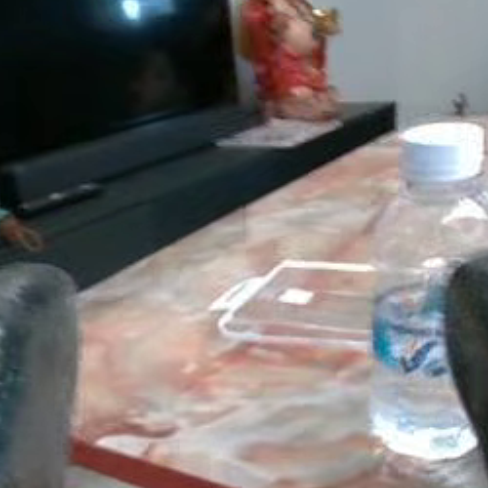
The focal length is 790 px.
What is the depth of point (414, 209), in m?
0.318
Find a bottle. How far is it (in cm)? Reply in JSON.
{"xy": [442, 219], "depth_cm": 31.0}
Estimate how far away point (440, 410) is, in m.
0.318
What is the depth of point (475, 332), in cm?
8.7
